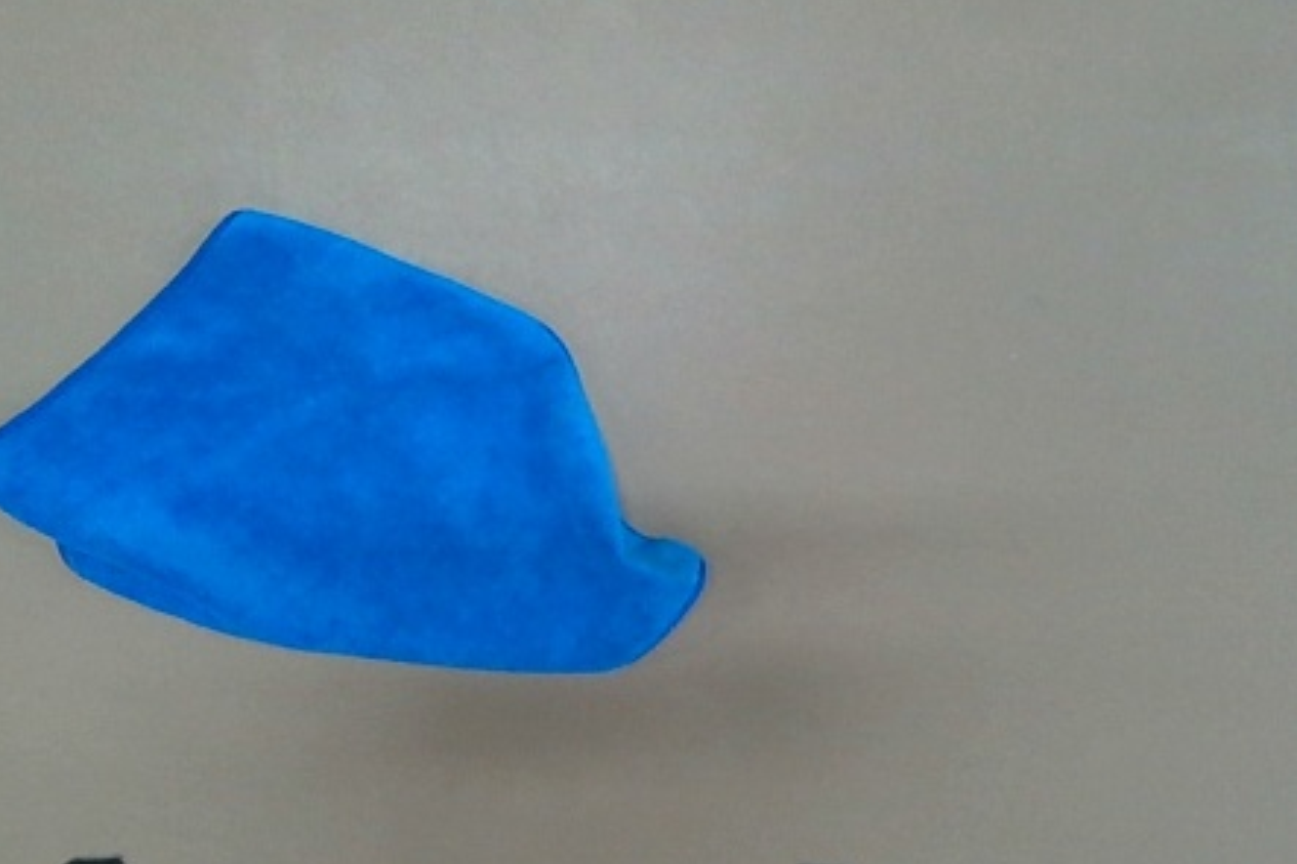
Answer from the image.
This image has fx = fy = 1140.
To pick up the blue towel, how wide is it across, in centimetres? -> Looks like 19.7 centimeters.
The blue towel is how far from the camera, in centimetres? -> Around 55.8 centimeters.
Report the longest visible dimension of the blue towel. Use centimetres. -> It measures roughly 31.9 centimeters.
